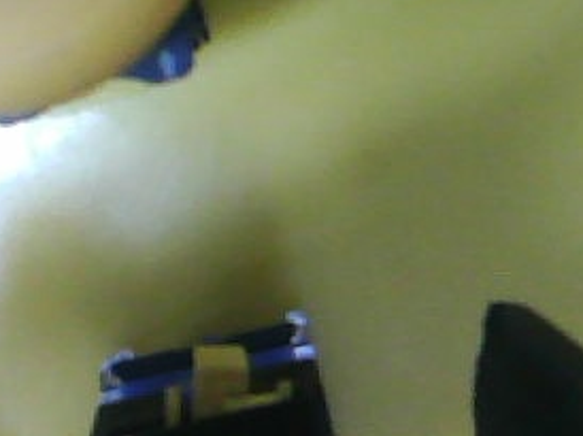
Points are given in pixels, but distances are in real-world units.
Going straight from the spot at column 105, row 383 to the spot at column 269, row 369 covers 2.2 cm.
Going straight from the spot at column 147, row 105 to the spot at column 228, row 205 covers 2.0 cm.
Going straight from the spot at column 198, row 203 to the spot at column 175, row 332 covers 2.1 cm.
The spot at column 269, row 369 lies at roughly 14.3 cm from the camera.
The estimated depth of the spot at column 228, row 205 from the camera is 16.3 cm.
The scene depth at the spot at column 105, row 383 is 14.4 cm.
